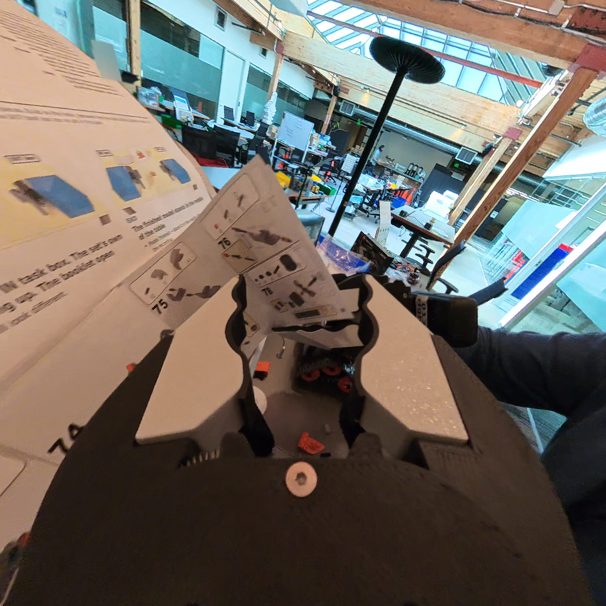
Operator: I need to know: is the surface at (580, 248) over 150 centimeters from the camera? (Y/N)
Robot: Y
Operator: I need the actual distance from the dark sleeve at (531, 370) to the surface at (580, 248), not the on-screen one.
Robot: The distance of the dark sleeve at (531, 370) from the surface at (580, 248) is about 438 centimeters.
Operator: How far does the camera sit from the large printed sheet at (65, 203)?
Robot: From where the picture was taken, the large printed sheet at (65, 203) is about 16 centimeters away.
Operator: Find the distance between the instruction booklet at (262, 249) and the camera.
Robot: The range from the camera to the instruction booklet at (262, 249) is 18 centimeters.
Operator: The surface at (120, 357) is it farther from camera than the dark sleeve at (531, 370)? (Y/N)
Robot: N
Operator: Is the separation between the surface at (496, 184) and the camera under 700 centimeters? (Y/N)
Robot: Y
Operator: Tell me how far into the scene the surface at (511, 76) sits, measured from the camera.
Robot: From the viewpoint of this photo, the surface at (511, 76) is 427 centimeters away.
